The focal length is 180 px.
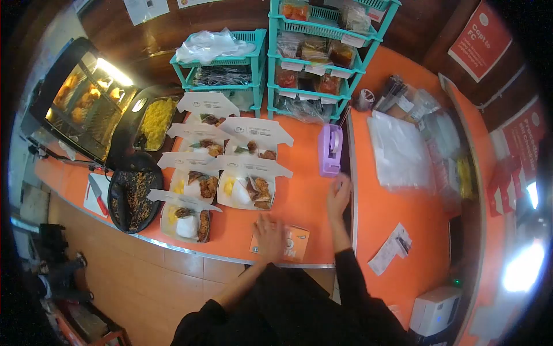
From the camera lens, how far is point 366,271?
19.69 inches

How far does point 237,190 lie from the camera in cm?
60.6

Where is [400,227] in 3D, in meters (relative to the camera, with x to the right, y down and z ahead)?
(0.462, 0.186, 0.546)

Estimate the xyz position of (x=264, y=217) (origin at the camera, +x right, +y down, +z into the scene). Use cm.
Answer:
(-4.7, 12.1, 54.7)

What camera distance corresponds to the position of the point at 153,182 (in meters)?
0.59

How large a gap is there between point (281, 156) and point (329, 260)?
1.507ft

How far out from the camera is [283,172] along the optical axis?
0.58m

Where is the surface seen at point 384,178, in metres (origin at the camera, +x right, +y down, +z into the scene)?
(0.393, -0.002, 0.583)

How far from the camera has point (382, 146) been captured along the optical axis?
595 mm

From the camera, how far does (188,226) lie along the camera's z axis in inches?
21.64

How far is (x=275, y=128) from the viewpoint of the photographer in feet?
1.88

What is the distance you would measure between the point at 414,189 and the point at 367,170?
24.9cm

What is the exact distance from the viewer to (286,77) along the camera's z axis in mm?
585

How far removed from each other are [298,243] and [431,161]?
0.72 meters

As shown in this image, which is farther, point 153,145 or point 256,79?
point 153,145

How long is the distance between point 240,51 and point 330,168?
0.51 m

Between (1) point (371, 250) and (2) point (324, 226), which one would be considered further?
(2) point (324, 226)

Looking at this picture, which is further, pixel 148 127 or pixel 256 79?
pixel 148 127

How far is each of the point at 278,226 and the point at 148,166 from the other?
604mm

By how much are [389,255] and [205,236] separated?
2.171 feet

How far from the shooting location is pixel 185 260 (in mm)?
1213
